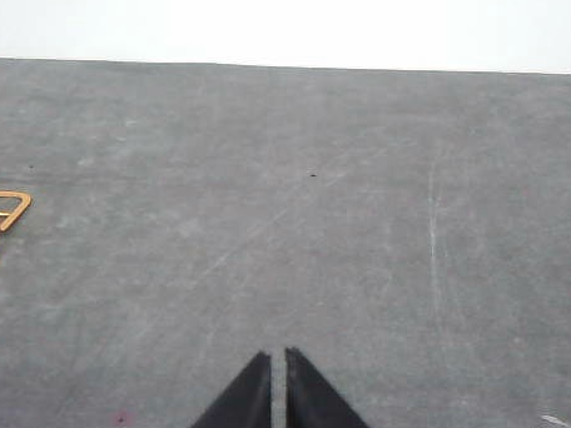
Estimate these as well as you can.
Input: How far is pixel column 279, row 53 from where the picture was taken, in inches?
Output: roughly 27.1 inches
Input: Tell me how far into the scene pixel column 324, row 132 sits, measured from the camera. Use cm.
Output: roughly 52.9 centimetres
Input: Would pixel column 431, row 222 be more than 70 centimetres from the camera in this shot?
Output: no
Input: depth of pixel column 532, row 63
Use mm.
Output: roughly 686 millimetres
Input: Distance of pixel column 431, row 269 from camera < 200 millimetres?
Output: no
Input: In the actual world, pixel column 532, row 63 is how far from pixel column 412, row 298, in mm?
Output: roughly 479 millimetres
